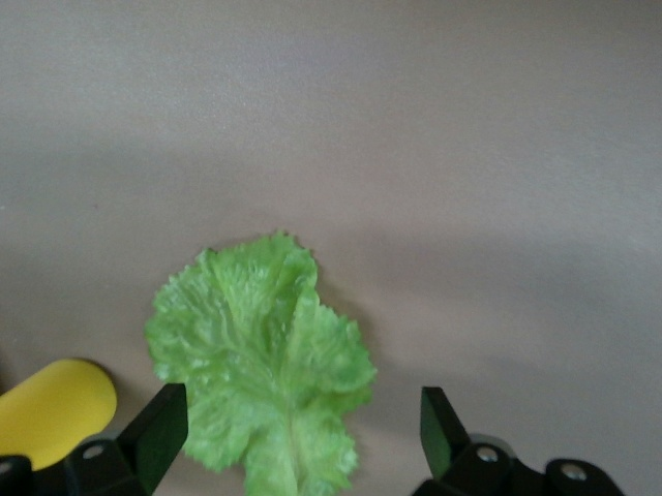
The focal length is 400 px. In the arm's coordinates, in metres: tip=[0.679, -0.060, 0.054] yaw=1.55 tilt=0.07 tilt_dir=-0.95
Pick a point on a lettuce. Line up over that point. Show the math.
Lettuce: at (272, 367)
Going straight down, the gripper lands at: (314, 360)
Offset right in the picture ≈ -0.023 m
Offset up in the picture ≈ -0.006 m
Picture right, in the arm's axes = (cos(yaw), sin(yaw)) = (cos(1.55), sin(1.55)) = (0.021, 1.000)
Picture up, in the arm's axes = (-sin(yaw), cos(yaw)) = (-1.000, 0.021)
Move = offset right · picture right + offset up · picture up = -0.023 · (0.021, 1.000) + (-0.006) · (-1.000, 0.021) = (0.006, -0.023) m
Goal = tip + move = (0.679, -0.060) + (0.006, -0.023) = (0.685, -0.083) m
Distance to move = √(0.006² + (-0.023)²) = 0.024 m
Lined up before moving (within 0.02 m)? 0.024 ≥ 0.02, so no
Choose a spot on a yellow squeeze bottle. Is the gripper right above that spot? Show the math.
Yellow squeeze bottle: at (65, 403)
Going straight down, the gripper lands at: (314, 360)
Offset right in the picture ≈ -0.123 m
Offset up in the picture ≈ -0.020 m
Picture right, in the arm's axes = (cos(yaw), sin(yaw)) = (cos(1.55), sin(1.55)) = (0.021, 1.000)
Picture up, in the arm's axes = (-sin(yaw), cos(yaw)) = (-1.000, 0.021)
Move = offset right · picture right + offset up · picture up = -0.123 · (0.021, 1.000) + (-0.020) · (-1.000, 0.021) = (0.017, -0.123) m
Goal = tip + move = (0.679, -0.060) + (0.017, -0.123) = (0.696, -0.183) m
Distance to move = √(0.017² + (-0.123)²) = 0.124 m
Lined up (within 0.02 m)? 0.124 ≥ 0.02, so no
